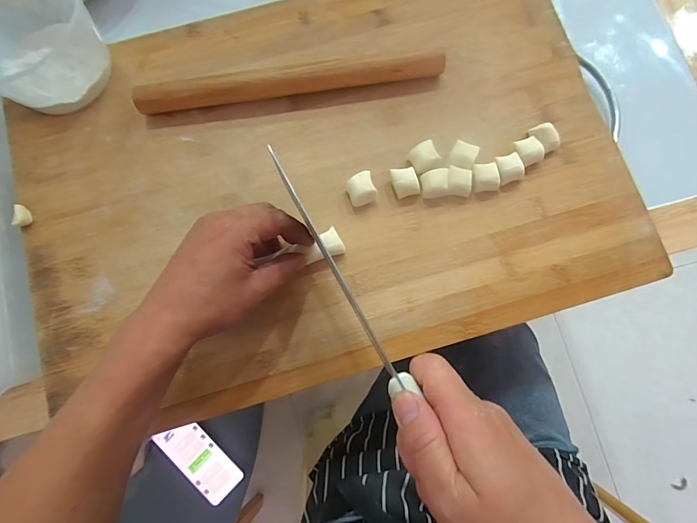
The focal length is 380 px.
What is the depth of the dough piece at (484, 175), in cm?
35.5
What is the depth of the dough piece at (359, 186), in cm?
35.7
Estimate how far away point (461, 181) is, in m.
0.346
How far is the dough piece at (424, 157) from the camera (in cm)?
36.3
